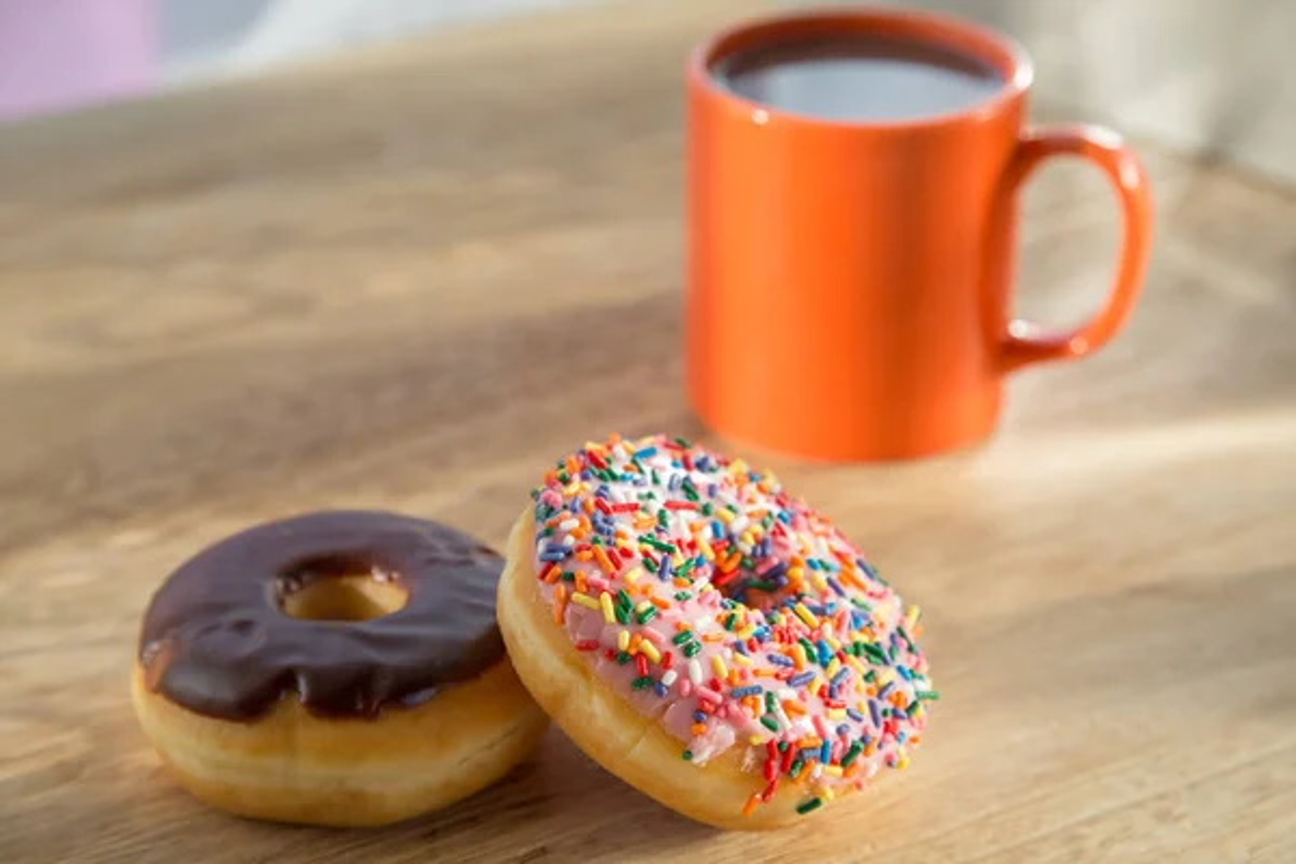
The direct distance between the chocolate glazed donut at (331, 670) and the orange mug at (871, 236) works out to 19 cm.
The orange mug at (871, 236) appears at a camera distance of 66 cm.
Checking the mug handle at (1132, 245) against the chocolate glazed donut at (331, 670), the one with less depth is the chocolate glazed donut.
In the real scene, the mug handle at (1132, 245) and the sprinkled donut at (711, 636) are separated by 18 cm, point to point.
The image puts the sprinkled donut at (711, 636) at a depth of 55 cm.
Going straight from point (865, 39) to point (1275, 173) covers 19 cm.
